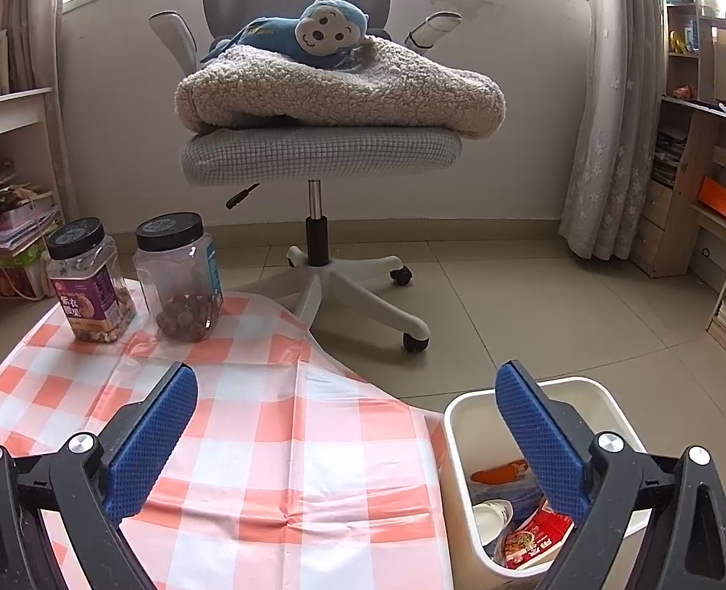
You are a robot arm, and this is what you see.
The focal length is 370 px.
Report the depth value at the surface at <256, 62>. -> 44.7 centimeters from the camera.
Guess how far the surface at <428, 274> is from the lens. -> Approximately 117.5 centimeters.
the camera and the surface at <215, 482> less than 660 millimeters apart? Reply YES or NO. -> YES.
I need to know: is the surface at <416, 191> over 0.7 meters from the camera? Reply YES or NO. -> YES.
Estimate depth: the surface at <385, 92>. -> Roughly 47.7 centimeters.
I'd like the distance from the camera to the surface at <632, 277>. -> 116.0 centimeters from the camera.
